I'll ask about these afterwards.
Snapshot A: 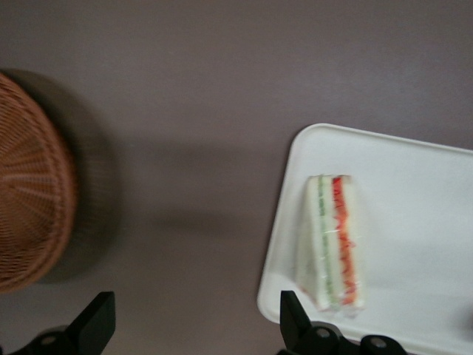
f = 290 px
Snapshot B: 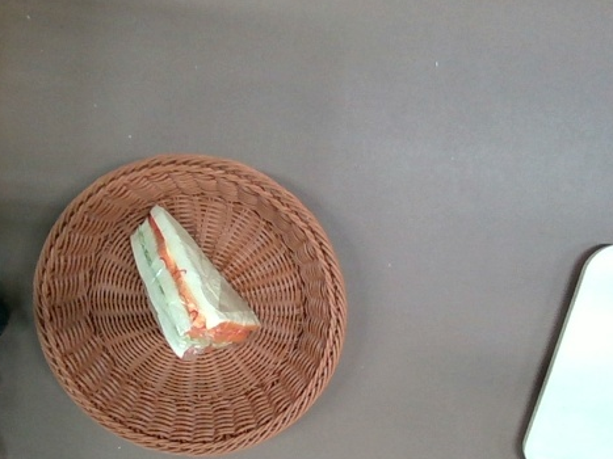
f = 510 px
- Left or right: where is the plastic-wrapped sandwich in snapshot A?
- right
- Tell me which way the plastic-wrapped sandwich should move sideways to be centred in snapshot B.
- right
